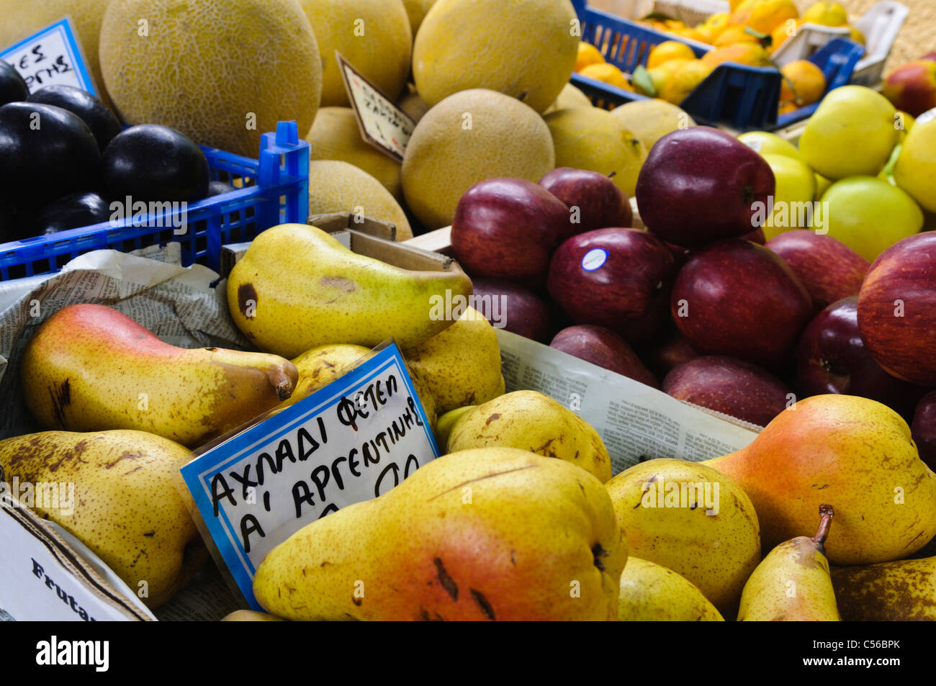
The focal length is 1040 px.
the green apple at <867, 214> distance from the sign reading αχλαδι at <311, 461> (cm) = 50.3
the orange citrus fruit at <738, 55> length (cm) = 7.0
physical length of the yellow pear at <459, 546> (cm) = 12.8
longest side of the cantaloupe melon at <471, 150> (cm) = 11.4
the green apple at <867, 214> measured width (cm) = 7.6
